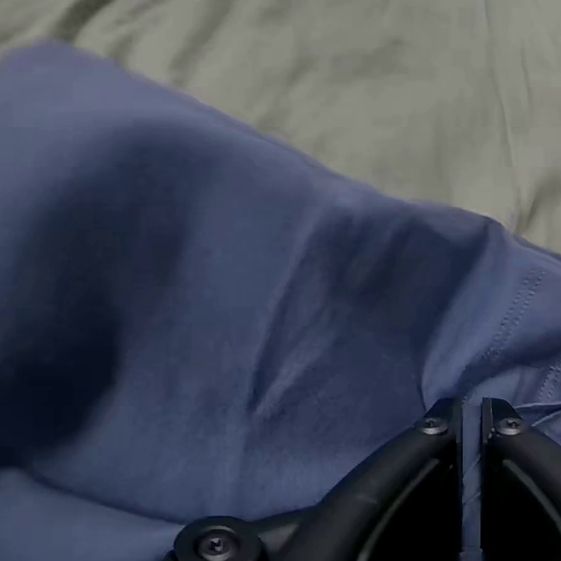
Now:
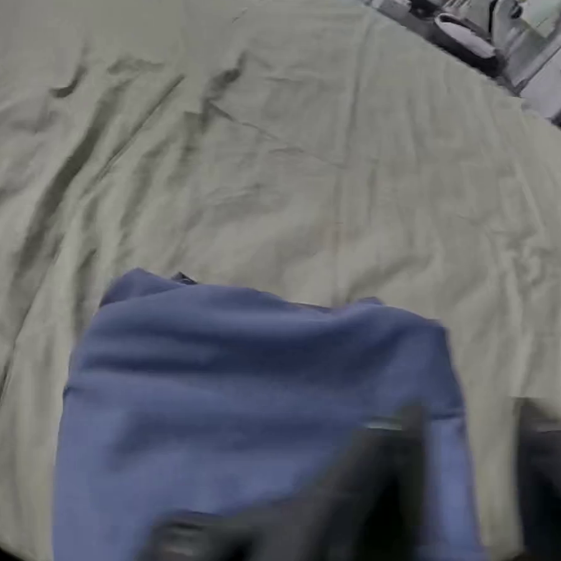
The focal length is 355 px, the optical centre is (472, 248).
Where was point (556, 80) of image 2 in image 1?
out of view
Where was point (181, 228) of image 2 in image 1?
[283, 78]
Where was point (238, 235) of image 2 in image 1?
[376, 98]
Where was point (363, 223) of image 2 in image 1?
[527, 115]
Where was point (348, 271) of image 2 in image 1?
[524, 173]
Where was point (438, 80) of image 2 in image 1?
out of view
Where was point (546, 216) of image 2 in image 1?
out of view
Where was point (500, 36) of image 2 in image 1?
out of view
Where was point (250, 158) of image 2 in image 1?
[380, 8]
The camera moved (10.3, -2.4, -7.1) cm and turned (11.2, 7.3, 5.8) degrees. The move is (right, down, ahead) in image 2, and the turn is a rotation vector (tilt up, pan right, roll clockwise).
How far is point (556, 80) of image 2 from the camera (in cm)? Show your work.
Same point in image 1: out of view, so can't triangulate
Depth ~ 301.7 cm
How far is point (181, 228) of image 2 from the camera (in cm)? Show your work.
Same point in image 1: (283, 78)
Lens distortion: too large to triangulate
Depth ~ 19.2 cm
